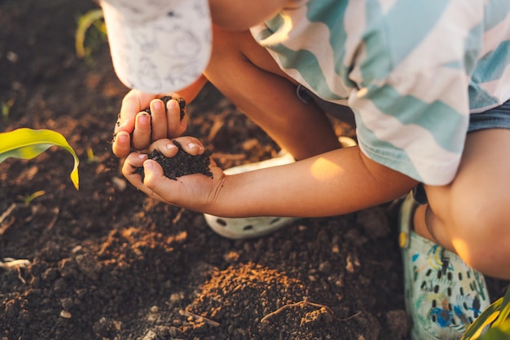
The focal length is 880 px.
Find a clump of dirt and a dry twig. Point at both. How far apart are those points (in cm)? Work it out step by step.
Clump of dirt: at (180, 163), depth ≈ 76.2 cm
Dry twig: at (301, 306), depth ≈ 77.9 cm
Gap across the image ≈ 16.5 cm
Depth gap = 77.9 - 76.2 = 1.7 cm
Straight-line distance = sqrt(gap across the image^2 + depth gap^2) = sqrt(16.5^2 + 1.7^2) = 16.6 cm
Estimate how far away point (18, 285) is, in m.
0.80
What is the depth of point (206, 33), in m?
0.62
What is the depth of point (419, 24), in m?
0.64
